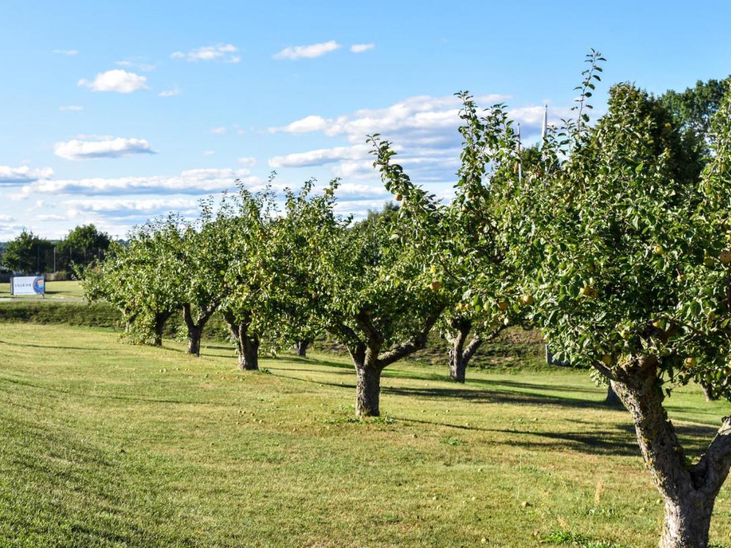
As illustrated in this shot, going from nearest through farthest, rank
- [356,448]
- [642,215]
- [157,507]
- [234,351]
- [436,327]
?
1. [642,215]
2. [157,507]
3. [356,448]
4. [436,327]
5. [234,351]

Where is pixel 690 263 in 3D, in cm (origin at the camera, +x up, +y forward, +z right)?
(11, 805, 339)

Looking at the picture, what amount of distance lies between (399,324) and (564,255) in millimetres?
12906

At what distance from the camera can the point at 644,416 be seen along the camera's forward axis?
1062cm

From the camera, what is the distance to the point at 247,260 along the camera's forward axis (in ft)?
71.5

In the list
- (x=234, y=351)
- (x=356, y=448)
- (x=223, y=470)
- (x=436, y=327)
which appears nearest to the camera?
(x=223, y=470)

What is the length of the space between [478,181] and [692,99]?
2884 inches

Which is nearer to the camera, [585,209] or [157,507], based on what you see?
[585,209]

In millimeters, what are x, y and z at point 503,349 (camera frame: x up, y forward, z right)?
(-4887, 49353, 8896)

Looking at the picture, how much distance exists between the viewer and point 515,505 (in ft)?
43.6

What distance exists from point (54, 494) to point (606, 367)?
25.5ft

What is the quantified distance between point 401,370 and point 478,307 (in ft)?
110

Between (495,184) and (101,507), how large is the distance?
735 cm

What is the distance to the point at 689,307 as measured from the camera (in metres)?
7.27

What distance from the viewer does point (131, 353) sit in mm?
35775

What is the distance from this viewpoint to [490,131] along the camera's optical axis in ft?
36.7

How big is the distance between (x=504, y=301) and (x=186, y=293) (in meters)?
25.2

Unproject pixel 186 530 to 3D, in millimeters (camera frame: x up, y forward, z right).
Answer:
(-3543, 10460, -2477)

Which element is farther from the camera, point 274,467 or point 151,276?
point 151,276

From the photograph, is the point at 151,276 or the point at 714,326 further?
the point at 151,276

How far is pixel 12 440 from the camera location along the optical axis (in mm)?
13057

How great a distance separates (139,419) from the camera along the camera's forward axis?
18.8 meters

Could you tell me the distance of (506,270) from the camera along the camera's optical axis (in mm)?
9747
